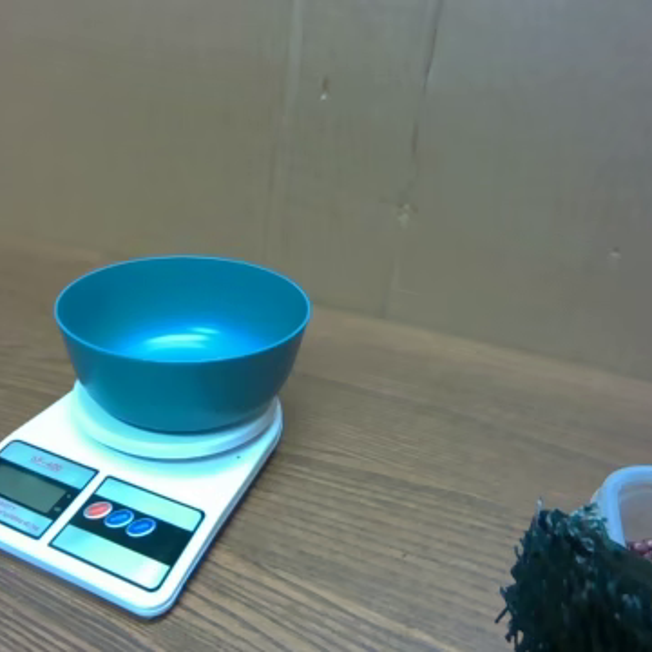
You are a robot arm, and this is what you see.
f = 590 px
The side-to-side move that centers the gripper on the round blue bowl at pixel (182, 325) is 4.8 centimeters to the left.
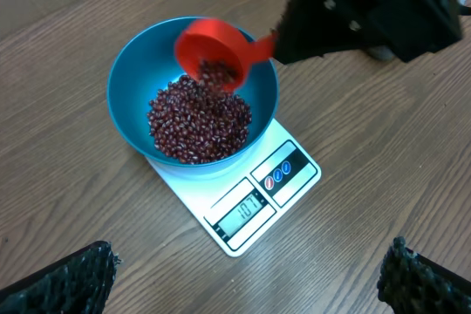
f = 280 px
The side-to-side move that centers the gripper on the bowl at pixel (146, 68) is 12.0 centimeters to the left.
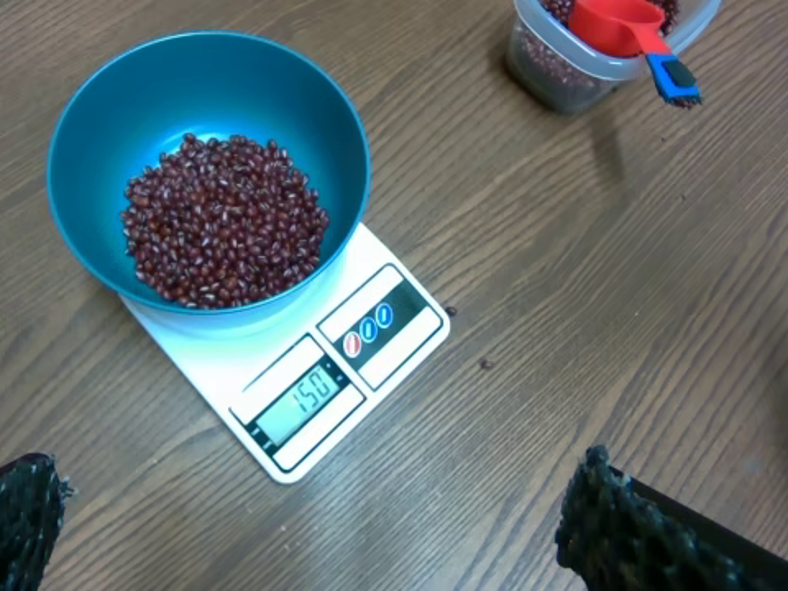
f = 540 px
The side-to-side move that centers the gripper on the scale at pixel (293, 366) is 1.8 centimeters to the left.
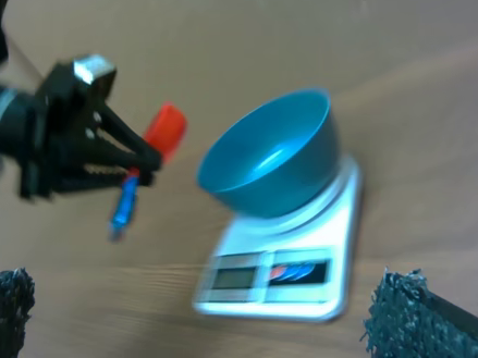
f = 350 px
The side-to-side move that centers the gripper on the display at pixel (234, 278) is 2.8 centimeters to the right.
